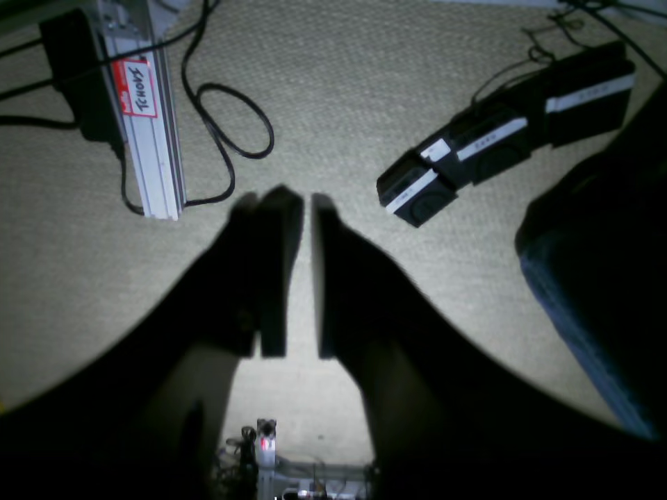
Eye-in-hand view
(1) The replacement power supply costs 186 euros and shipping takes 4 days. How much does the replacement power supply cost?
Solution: 186 euros
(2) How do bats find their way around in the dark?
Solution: Many bats use echolocation, listening for the echoes of their own calls.
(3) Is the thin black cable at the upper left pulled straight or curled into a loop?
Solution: The cable is curled into a loop.
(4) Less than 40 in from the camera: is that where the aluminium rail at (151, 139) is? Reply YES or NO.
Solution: YES
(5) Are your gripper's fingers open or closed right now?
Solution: Nearly closed, with a small gap
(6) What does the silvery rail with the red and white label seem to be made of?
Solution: Metal, probably aluminium
